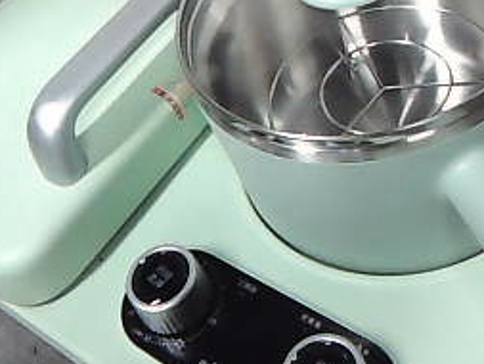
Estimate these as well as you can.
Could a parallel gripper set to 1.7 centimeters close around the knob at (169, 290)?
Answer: nope
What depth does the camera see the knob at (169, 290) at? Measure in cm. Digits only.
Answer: 36.4
